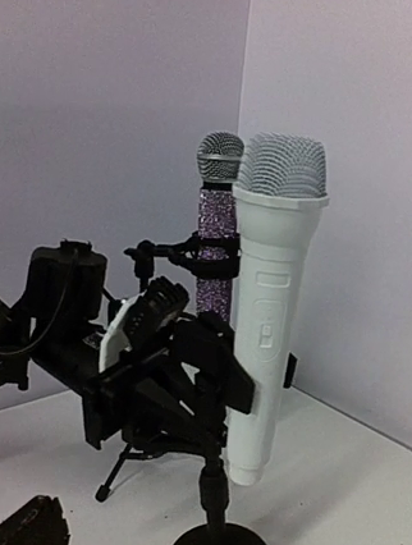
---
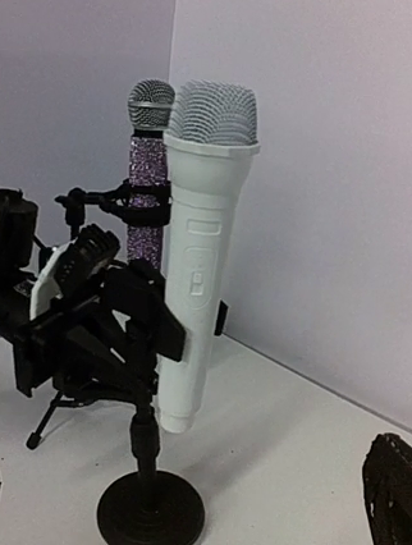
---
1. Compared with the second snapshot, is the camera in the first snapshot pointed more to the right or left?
left
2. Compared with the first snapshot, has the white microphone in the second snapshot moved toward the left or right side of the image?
left
